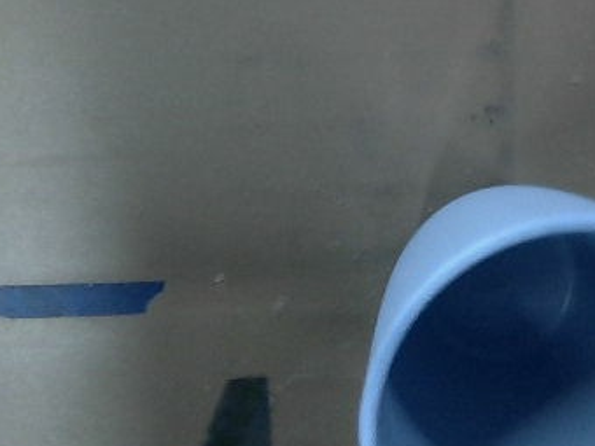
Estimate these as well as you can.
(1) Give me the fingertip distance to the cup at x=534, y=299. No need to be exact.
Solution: 3 inches
